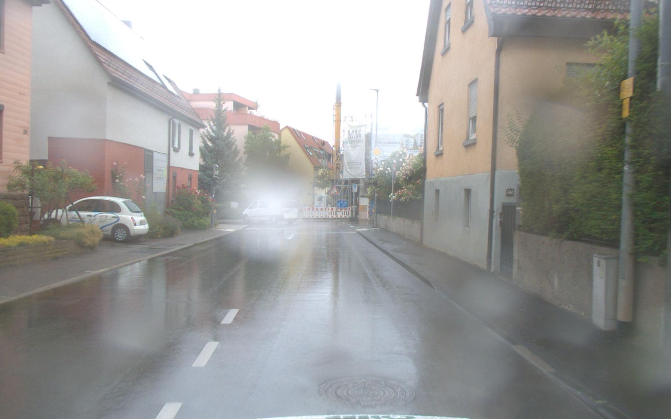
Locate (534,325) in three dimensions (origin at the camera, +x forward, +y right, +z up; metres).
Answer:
(7.11, 2.44, -1.43)

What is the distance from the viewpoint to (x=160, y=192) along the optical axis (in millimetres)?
29698

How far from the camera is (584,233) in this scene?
25.9 ft

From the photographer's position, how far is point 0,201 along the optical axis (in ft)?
45.0

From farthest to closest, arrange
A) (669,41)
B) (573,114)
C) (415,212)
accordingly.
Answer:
(415,212) > (573,114) > (669,41)

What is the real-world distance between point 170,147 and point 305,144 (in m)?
49.0

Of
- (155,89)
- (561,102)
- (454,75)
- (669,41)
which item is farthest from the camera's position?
(155,89)

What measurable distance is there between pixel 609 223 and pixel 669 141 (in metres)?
1.35

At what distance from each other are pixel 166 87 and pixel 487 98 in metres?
25.1

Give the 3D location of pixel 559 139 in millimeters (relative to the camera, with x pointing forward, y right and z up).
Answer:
(8170, 3165, 927)

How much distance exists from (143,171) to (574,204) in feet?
75.3

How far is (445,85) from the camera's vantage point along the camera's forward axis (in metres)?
16.9

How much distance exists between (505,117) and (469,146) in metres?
2.53

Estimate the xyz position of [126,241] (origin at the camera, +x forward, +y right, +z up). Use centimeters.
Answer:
(2036, -773, -120)

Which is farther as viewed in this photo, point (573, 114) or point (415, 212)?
point (415, 212)

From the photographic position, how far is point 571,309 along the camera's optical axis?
7863mm

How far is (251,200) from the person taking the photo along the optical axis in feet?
171

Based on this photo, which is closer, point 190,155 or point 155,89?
point 155,89

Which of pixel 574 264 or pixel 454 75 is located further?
pixel 454 75

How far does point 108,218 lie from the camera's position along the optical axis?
20.3m

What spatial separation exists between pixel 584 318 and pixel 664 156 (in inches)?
88.0

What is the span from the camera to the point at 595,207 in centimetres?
725

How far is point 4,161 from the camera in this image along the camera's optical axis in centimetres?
1527
